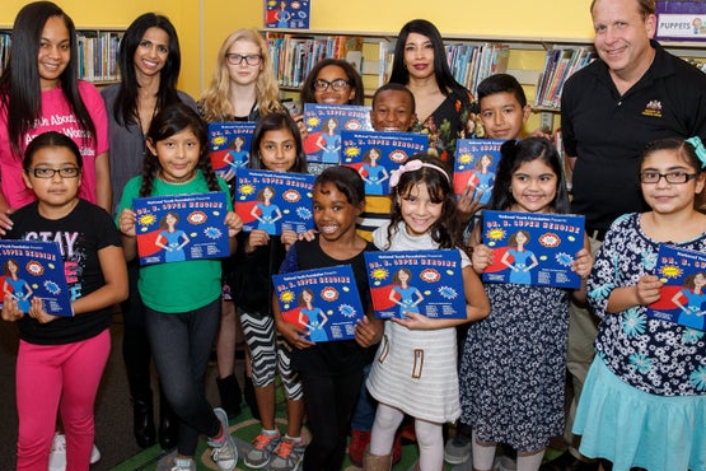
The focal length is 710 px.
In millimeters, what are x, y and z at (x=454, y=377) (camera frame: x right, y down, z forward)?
(381, 531, 2634)

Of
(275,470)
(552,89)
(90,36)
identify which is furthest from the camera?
(90,36)

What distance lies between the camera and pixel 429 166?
8.54 feet

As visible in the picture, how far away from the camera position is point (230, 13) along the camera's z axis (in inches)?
265

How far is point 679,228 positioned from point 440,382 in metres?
0.98

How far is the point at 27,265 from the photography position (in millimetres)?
2401

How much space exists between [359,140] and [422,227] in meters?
0.58

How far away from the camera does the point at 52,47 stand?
9.59 ft

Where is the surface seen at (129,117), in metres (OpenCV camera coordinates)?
(-1.03, -0.54, 3.25)

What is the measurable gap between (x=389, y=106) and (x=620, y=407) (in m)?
1.59

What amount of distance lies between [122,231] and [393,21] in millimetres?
3749

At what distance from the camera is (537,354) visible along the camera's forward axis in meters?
2.61

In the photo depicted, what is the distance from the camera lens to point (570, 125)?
10.3 feet

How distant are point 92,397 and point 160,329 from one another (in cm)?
36

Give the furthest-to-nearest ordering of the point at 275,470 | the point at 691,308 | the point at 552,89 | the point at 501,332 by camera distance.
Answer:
the point at 552,89 → the point at 275,470 → the point at 501,332 → the point at 691,308

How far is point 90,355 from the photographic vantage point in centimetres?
262

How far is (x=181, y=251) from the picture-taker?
2696mm

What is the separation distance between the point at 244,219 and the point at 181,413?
0.83 m

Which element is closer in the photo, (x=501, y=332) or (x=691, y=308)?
(x=691, y=308)

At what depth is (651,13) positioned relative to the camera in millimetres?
2797

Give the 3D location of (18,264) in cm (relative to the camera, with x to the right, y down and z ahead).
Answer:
(-114, 10, 241)

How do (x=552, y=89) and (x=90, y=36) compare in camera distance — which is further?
(x=90, y=36)
